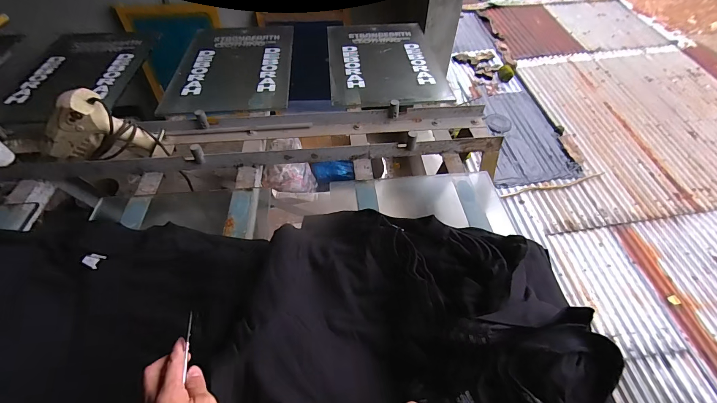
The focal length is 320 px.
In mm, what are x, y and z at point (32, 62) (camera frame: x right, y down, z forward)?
(-1485, -634, 1475)

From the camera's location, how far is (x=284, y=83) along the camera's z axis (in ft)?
3.796

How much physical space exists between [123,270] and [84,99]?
1.572ft

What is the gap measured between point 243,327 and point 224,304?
8.1 centimetres

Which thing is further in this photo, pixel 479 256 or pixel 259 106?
pixel 259 106

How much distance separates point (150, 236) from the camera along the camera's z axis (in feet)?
2.069

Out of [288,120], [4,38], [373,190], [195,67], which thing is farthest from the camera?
[4,38]

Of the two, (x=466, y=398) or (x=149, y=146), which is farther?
(x=149, y=146)

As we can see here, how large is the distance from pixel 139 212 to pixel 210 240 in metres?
0.290

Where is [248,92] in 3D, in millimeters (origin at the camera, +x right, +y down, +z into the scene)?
(-382, -378, 1120)

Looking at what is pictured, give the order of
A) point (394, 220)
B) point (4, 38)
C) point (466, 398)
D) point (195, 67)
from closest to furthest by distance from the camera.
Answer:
1. point (466, 398)
2. point (394, 220)
3. point (195, 67)
4. point (4, 38)

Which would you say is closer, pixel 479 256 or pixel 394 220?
pixel 479 256

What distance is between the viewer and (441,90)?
3.669 ft

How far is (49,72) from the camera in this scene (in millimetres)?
1264

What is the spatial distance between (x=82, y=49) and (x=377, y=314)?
1666 millimetres

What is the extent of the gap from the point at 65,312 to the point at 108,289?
0.071 meters

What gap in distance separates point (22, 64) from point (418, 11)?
183.2cm

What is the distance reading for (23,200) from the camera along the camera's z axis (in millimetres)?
860

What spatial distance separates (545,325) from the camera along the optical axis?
1.316ft

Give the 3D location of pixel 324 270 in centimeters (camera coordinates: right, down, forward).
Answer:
(-6.1, 12.5, 58.4)

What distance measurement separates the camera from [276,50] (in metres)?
1.326

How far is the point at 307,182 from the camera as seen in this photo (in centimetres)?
182.6

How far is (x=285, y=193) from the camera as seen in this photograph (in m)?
1.669
